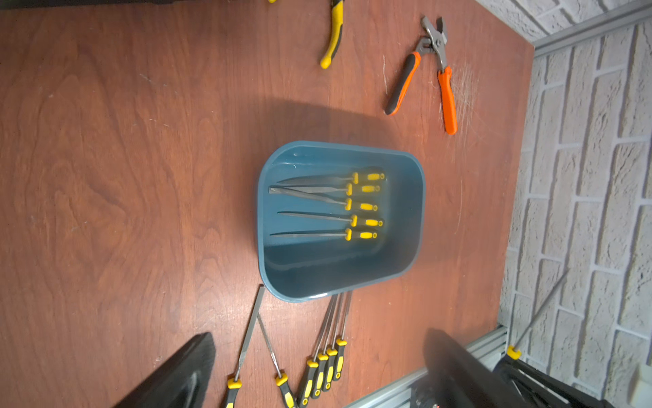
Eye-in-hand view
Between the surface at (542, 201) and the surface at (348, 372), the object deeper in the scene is the surface at (542, 201).
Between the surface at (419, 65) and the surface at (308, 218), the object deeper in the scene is the surface at (419, 65).
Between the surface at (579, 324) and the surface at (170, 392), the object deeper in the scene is the surface at (579, 324).
